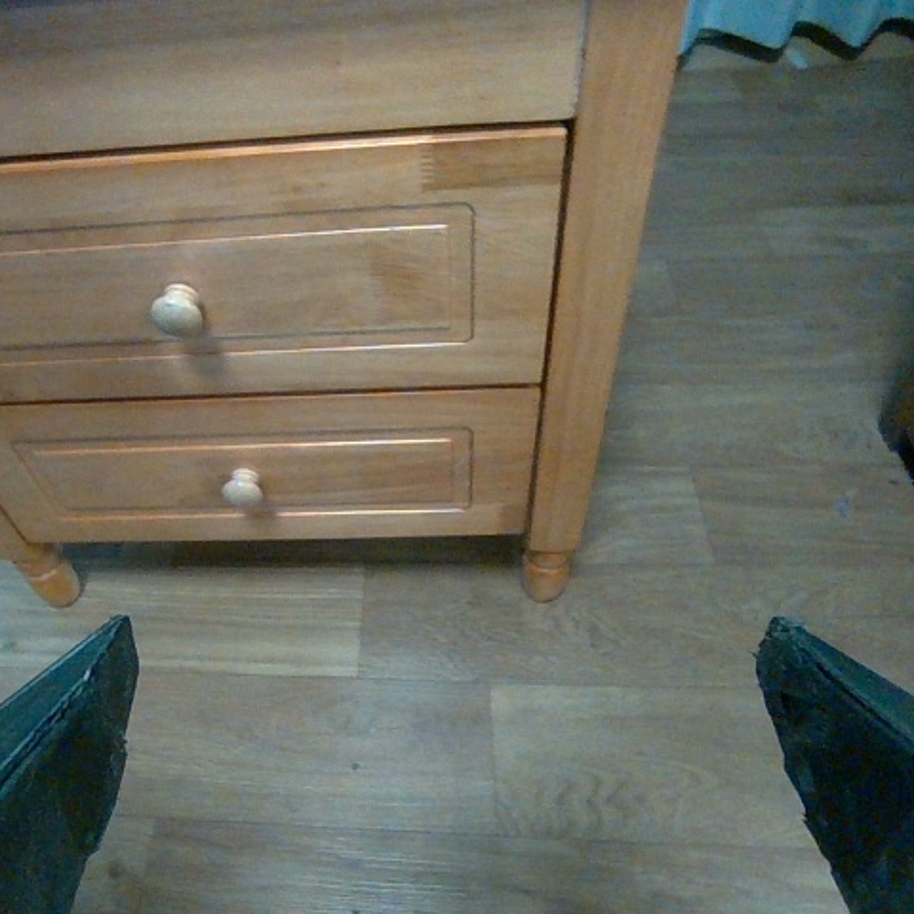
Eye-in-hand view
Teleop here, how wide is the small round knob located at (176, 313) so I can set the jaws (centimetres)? About 2.4 centimetres across.
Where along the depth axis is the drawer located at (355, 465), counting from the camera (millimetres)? About 485 millimetres from the camera.
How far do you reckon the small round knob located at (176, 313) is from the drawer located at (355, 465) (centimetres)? I get 16.0 centimetres.
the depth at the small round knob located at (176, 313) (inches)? Maybe 14.6 inches.
